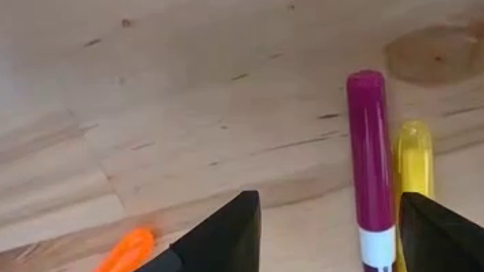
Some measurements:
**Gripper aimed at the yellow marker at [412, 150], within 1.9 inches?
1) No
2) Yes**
2

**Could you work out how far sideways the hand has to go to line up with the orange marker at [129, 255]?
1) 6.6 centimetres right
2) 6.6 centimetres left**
2

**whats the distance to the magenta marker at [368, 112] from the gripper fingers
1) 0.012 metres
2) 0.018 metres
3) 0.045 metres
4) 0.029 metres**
4

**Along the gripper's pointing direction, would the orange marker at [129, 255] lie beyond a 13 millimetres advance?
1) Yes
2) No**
1

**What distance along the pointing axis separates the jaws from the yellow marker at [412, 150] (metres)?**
0.019 metres

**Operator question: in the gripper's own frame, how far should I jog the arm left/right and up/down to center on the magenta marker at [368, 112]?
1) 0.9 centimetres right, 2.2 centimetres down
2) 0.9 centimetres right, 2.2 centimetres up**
2

